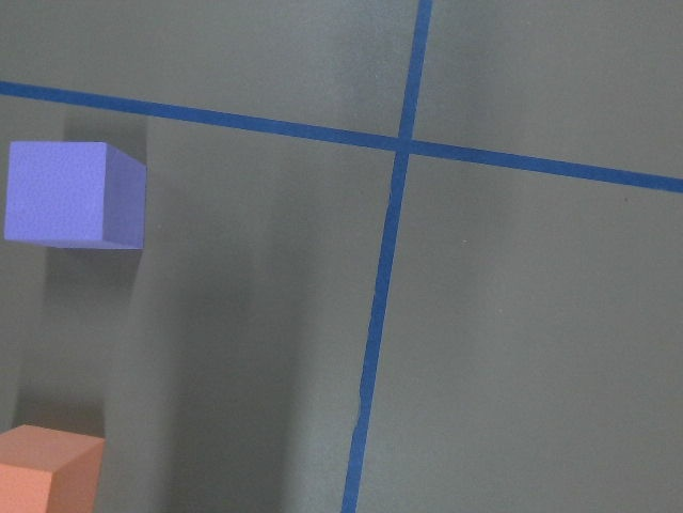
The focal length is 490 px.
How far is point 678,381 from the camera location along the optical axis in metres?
0.351

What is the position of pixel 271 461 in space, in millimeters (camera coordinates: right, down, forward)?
(-50, 147, 350)

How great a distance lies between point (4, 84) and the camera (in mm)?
367

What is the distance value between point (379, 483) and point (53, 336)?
257 millimetres

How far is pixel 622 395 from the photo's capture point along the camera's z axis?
351mm

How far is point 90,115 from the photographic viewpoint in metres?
0.365

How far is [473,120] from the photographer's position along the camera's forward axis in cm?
36.2

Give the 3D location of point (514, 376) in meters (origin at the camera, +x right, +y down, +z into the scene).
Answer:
(0.124, 0.087, 0.352)

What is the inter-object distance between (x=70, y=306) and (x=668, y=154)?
45.0cm

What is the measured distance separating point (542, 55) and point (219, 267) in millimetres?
285

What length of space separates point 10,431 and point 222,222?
0.663ft

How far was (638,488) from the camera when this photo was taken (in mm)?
347

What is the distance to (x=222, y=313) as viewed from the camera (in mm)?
356

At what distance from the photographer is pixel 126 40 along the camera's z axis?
0.367 m

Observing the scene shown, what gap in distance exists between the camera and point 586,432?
0.350 m

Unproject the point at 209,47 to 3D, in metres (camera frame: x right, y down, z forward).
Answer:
(-0.098, -0.154, 0.367)

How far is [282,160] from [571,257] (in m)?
0.222

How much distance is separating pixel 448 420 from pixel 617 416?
0.395 feet
